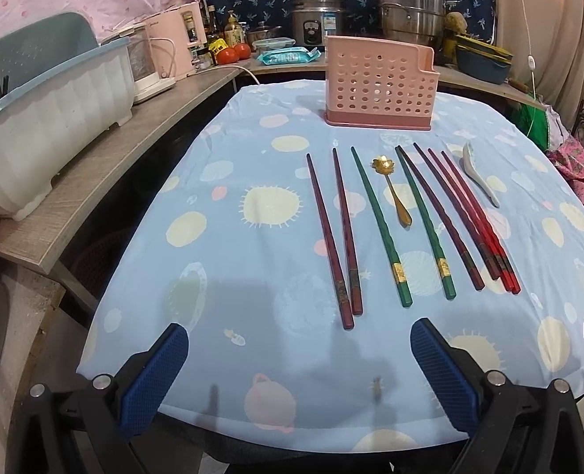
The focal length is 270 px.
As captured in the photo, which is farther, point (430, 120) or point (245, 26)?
point (245, 26)

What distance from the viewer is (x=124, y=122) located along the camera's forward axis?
1.484 feet

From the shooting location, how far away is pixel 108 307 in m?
0.22

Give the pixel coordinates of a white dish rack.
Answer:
(31, 120)

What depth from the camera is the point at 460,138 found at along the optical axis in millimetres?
377

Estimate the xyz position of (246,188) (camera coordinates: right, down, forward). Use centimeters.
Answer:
(-5.3, -5.7, 31.0)

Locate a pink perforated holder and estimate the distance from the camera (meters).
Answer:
(378,84), 0.355 meters

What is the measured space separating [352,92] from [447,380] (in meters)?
0.40

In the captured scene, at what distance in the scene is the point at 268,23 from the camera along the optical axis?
1074mm

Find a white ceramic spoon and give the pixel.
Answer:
(470, 165)

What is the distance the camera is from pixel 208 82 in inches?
22.30

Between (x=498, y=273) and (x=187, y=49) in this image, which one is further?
(x=187, y=49)

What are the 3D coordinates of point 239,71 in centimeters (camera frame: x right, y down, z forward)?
(-15.2, -47.7, 66.9)

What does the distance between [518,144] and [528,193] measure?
0.19 metres

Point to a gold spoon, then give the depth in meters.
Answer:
(394, 190), 0.291 meters

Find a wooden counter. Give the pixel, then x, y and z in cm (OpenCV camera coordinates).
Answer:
(93, 173), at (-28.5, -9.3, 30.7)

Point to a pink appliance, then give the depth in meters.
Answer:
(168,49), 0.594 meters

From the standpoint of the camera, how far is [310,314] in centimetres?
19.9

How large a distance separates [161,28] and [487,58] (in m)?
1.04

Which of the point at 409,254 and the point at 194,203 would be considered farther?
the point at 194,203

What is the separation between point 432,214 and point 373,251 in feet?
0.29

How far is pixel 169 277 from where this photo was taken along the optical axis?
0.23 meters

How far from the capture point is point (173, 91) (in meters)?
0.57
